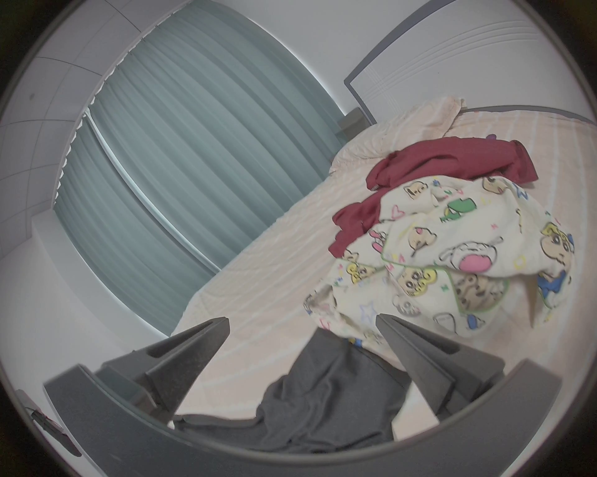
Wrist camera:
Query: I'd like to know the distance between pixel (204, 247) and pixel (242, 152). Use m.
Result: 0.900 metres
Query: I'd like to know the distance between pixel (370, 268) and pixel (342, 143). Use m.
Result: 1.427 metres
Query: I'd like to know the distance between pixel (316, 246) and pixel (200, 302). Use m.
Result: 0.906 metres
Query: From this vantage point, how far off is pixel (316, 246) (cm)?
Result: 46.1 centimetres
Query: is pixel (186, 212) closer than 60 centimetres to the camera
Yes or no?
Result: No
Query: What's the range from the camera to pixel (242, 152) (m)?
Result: 1.145 metres
